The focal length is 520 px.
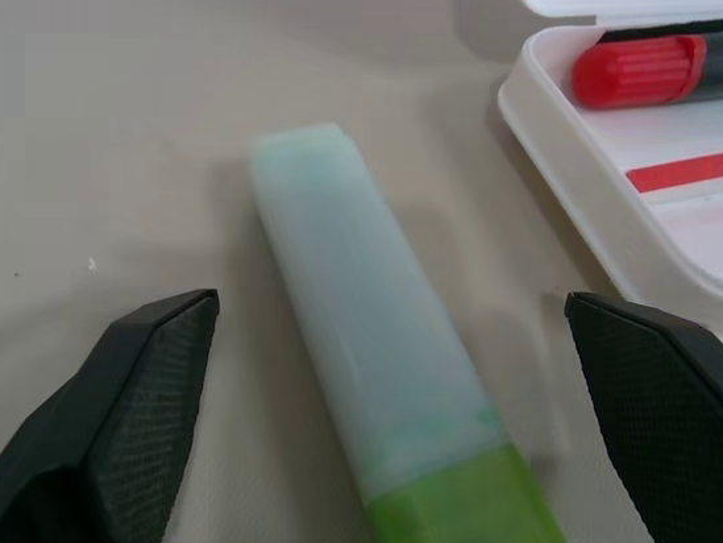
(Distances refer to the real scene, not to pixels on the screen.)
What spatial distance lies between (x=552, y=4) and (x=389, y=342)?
110 mm

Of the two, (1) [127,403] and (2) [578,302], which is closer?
(1) [127,403]

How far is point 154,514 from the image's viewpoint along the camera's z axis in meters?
0.069

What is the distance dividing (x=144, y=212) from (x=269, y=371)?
0.159 ft

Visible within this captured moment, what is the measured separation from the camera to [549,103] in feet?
0.408

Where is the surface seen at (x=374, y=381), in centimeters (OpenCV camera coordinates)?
(0.2, 1.8, 8.6)

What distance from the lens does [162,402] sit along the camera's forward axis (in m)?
0.072

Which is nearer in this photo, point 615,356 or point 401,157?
point 615,356

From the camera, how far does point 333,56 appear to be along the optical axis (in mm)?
154

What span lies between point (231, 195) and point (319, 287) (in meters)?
0.042

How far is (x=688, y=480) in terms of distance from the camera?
2.60 inches

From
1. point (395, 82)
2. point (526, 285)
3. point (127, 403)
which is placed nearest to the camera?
point (127, 403)

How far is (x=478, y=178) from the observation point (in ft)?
0.442

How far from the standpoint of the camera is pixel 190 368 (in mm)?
84

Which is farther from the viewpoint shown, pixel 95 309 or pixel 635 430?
pixel 95 309

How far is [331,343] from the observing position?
9.0 centimetres

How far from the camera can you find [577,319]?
9.7 centimetres

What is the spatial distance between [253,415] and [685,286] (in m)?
0.086

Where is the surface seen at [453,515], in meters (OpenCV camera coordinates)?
(0.013, 0.036, 0.076)

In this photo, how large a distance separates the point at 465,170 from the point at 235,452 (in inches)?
3.48

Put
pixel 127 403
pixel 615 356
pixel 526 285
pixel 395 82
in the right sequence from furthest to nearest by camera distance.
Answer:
1. pixel 395 82
2. pixel 526 285
3. pixel 615 356
4. pixel 127 403

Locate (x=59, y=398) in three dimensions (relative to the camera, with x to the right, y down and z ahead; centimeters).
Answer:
(-3.6, 1.5, 6.2)

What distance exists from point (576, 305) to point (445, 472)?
0.041m
